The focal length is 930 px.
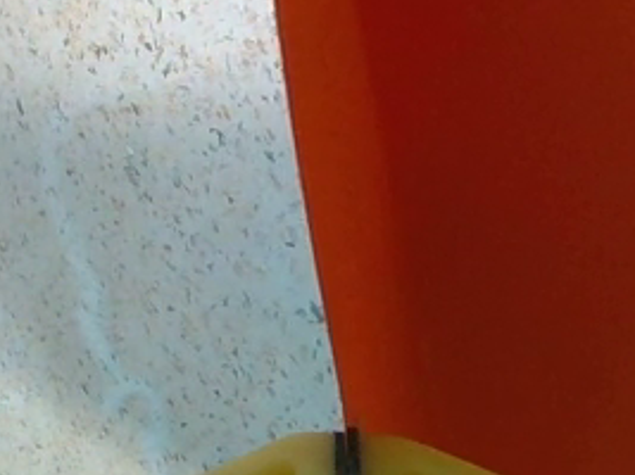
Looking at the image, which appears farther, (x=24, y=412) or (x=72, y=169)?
(x=24, y=412)

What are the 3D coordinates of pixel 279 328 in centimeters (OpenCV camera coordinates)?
(-0.9, 2.1, 22.6)

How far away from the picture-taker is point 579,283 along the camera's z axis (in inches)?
5.73

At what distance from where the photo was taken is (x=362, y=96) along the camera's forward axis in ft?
0.511

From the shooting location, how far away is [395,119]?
16.0cm

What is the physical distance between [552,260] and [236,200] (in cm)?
9.1

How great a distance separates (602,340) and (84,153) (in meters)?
0.171

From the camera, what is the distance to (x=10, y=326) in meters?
0.376

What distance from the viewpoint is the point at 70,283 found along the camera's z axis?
1.028ft

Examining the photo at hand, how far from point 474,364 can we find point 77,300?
0.182 meters

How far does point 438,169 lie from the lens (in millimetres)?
158

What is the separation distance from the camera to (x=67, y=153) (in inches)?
10.94

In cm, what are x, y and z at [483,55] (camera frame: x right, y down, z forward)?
(2.6, -2.8, 14.2)

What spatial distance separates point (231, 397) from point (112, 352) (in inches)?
2.66

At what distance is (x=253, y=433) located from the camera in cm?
25.5

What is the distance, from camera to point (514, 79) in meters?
0.140

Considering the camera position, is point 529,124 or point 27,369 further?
point 27,369

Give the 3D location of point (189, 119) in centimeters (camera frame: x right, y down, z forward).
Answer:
(-3.0, -2.8, 22.1)

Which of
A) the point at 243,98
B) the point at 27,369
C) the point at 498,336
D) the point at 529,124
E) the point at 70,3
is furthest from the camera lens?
the point at 27,369

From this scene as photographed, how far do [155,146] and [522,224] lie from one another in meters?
0.117

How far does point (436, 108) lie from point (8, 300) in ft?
0.853

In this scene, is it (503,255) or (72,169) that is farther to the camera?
(72,169)

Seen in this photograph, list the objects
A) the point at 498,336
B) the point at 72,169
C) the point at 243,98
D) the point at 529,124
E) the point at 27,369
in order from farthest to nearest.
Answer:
the point at 27,369 → the point at 72,169 → the point at 243,98 → the point at 498,336 → the point at 529,124
